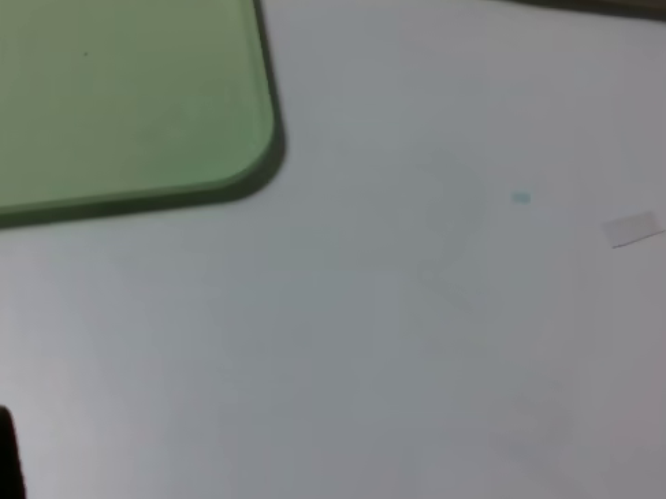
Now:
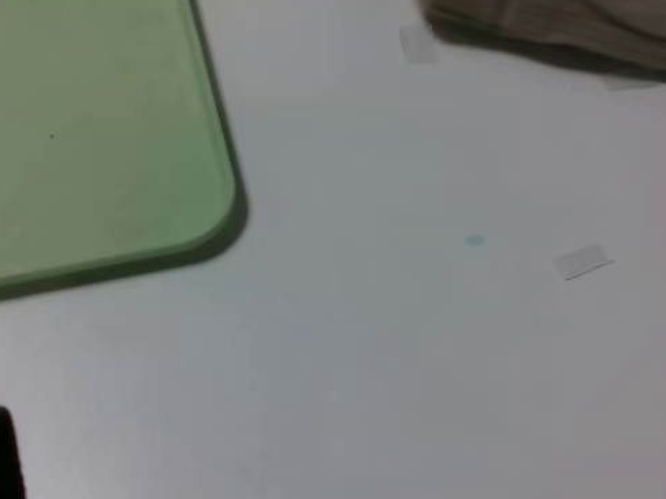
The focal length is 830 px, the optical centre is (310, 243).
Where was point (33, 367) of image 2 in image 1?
[58, 297]
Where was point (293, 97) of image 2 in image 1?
[341, 30]
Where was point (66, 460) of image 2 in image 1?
[87, 394]
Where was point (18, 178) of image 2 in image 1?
[51, 99]
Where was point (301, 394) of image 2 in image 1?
[327, 346]
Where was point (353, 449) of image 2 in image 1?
[376, 406]
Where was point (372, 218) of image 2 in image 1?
[414, 167]
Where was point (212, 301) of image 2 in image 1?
[243, 243]
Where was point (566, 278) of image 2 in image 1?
[613, 245]
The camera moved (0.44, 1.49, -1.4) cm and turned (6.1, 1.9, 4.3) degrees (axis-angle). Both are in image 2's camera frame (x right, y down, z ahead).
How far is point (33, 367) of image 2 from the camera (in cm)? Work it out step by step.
Same point in image 1: (58, 297)
Lens distortion: small
With the camera's turn undone = (58, 297) rotated by (-6.1, -1.9, -4.3) degrees = (32, 408)
Disparity in y = 408 − 367 = 41 px
Pixels from centre = 408 − 243 = 165 px
Depth = (focal length × move down − pixels from centre × move ahead) ÷ disparity = (830 × 1.49 − 165 × (-1.4)) ÷ 41 = (1236.7 − (-231)) ÷ 41 = 1467.7 ÷ 41 = 35.8 cm
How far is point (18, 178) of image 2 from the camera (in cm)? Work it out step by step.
Same point in image 1: (51, 99)
Lens distortion: small
With the camera's turn undone = (51, 99) rotated by (-6.1, -1.9, -4.3) degrees = (17, 208)
Disparity in y = 208 − 178 = 30 px
Pixels from centre = 208 − 243 = -35 px
Depth = (focal length × move down − pixels from centre × move ahead) ÷ disparity = (830 × 1.49 − (-35) × (-1.4)) ÷ 30 = (1236.7 − 49) ÷ 30 = 1187.7 ÷ 30 = 39.6 cm
